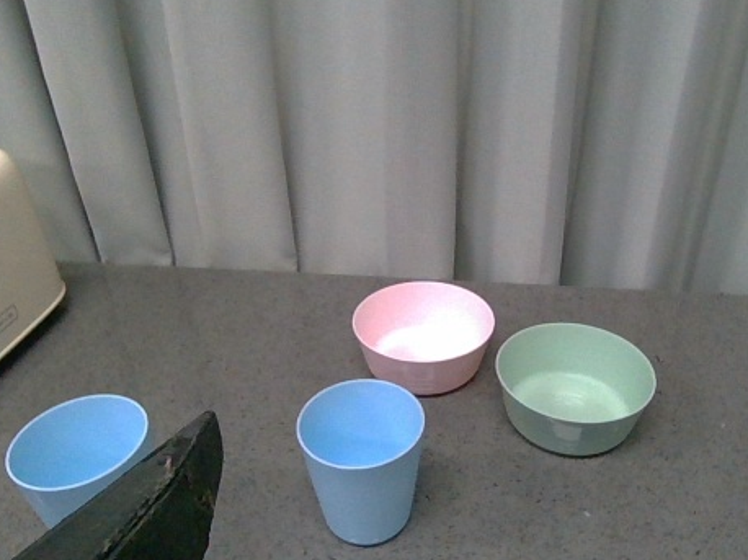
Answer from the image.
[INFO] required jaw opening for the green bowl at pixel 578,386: 11.5 cm
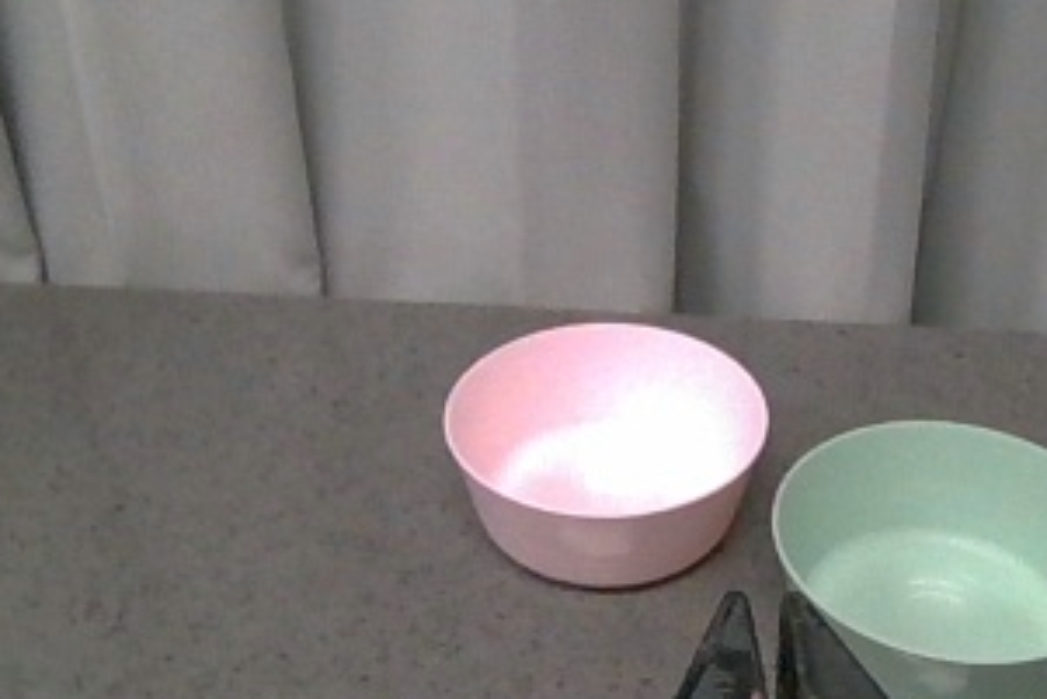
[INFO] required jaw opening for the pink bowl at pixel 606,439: 11.3 cm
